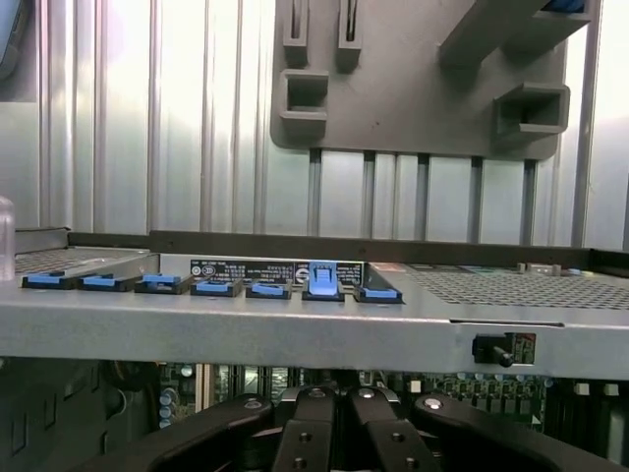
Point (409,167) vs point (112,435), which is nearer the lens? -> Point (112,435) is nearer.
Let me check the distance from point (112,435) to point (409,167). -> Roughly 26.0 cm in a straight line.
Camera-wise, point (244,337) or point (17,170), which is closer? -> Closer: point (244,337)
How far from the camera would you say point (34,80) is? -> 27.8 cm.
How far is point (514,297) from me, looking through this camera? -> Approximately 16.5 cm.
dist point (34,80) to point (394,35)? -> roughly 26.2 cm
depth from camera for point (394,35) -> Close to 27.3 cm.
